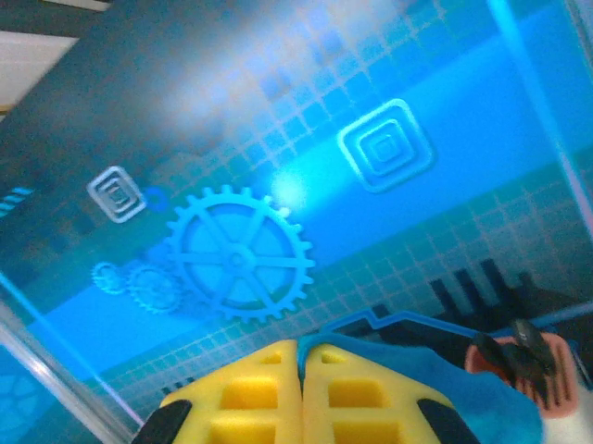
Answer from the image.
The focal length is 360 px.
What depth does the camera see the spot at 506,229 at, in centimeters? About 54.8 centimeters from the camera.
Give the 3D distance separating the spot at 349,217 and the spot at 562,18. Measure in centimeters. 36.8 centimeters
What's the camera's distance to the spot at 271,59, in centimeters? I'd estimate 52.0 centimeters.
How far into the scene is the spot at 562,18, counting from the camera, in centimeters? Close to 43.0 centimeters.
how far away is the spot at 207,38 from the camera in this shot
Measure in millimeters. Looks like 525 millimeters.
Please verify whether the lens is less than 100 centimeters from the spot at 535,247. yes
